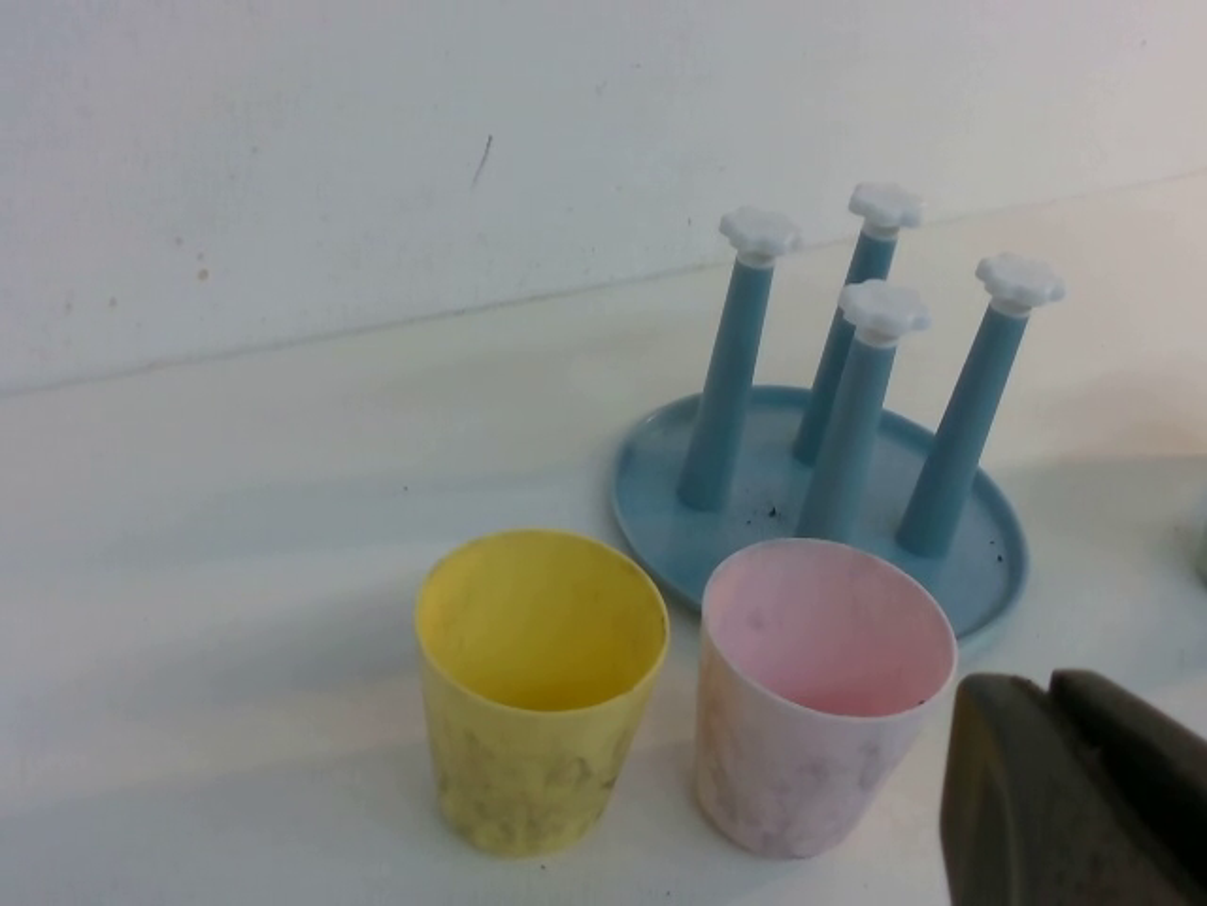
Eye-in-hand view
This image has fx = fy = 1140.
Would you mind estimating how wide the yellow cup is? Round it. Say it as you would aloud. Seven centimetres
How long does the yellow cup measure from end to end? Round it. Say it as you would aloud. Ten centimetres
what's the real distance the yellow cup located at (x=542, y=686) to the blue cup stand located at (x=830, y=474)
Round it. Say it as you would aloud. Sixteen centimetres
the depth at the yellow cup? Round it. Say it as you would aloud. Thirty-nine centimetres
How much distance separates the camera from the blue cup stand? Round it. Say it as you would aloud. Forty-seven centimetres
